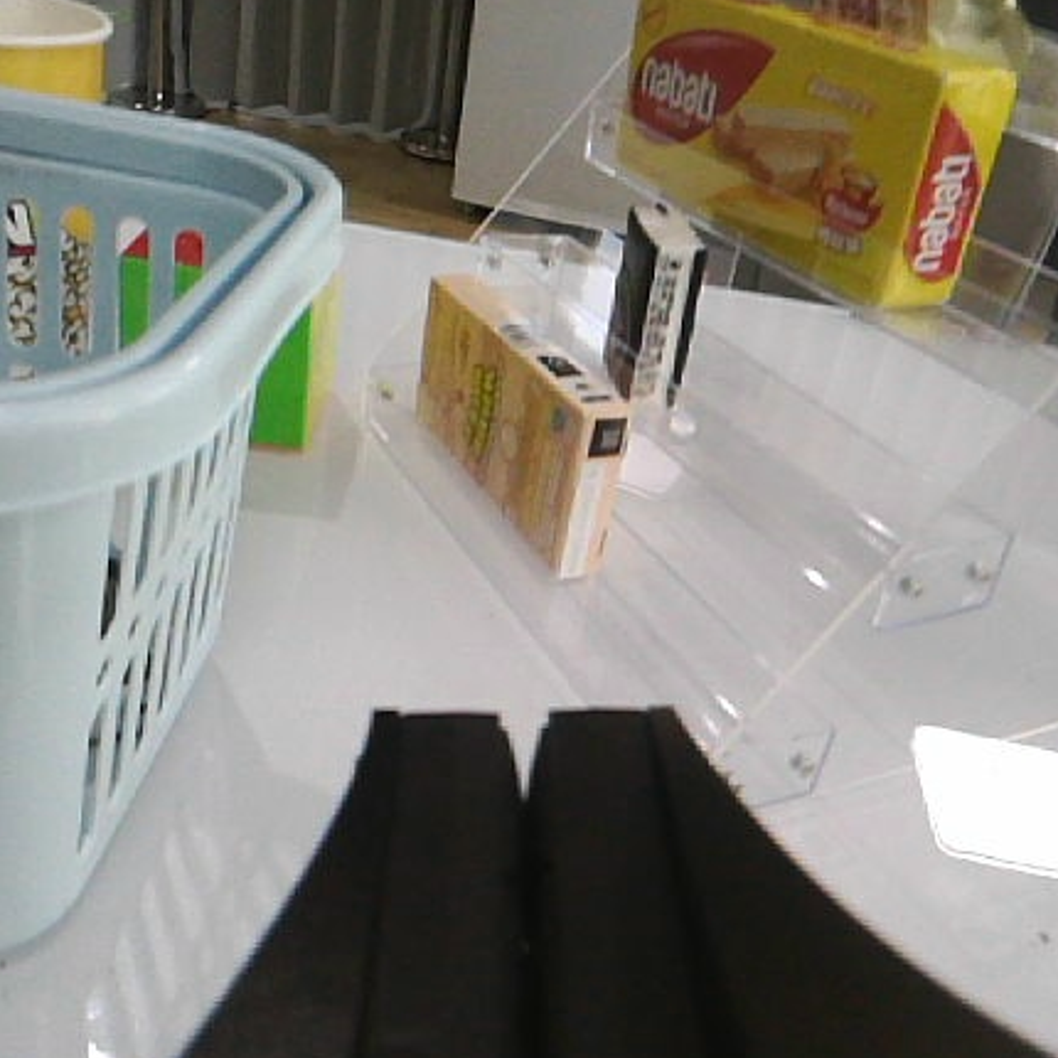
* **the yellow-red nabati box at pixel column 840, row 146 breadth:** 92 millimetres
